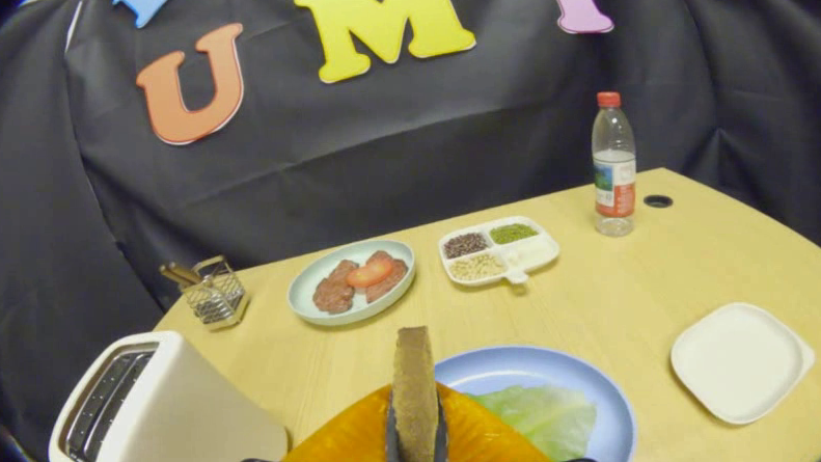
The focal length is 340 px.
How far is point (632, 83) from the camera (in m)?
0.643
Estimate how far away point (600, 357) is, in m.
0.259
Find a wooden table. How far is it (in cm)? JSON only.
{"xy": [687, 253], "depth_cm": 34.8}
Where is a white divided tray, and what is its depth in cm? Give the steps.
Position in the image: (500, 251)
Opposite edges: (444, 268), (555, 240)
Apparent span = √((555 − 444)² + (268 − 240)²) = 114 px
Actual span ≈ 16.4 cm
Distance = focal length × actual span ÷ apparent span = 340 × 16.4 ÷ 114 = 48.9 cm
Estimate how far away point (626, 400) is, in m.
0.181
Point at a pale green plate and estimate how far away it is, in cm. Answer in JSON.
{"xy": [350, 280], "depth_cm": 47.6}
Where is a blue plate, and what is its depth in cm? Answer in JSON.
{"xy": [585, 380], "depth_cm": 22.2}
